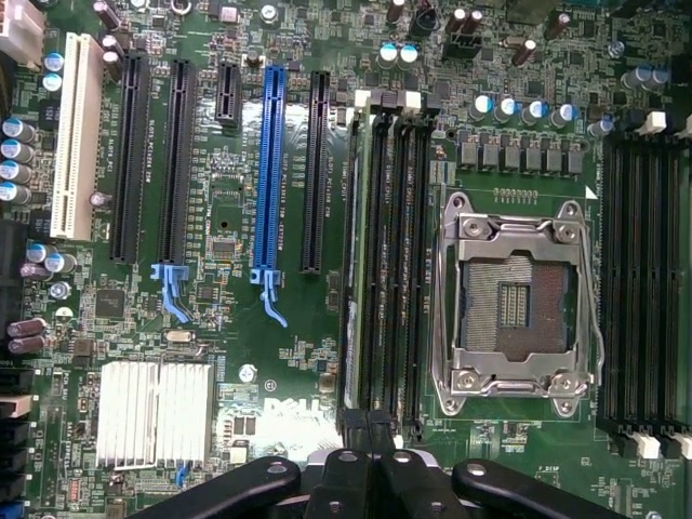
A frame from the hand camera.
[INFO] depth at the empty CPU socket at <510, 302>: 8 inches.
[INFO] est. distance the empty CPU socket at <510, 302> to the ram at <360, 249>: 3 inches.
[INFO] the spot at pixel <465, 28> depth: 8 inches.
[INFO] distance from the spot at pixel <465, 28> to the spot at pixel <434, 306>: 5 inches.
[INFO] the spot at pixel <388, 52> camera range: 8 inches.
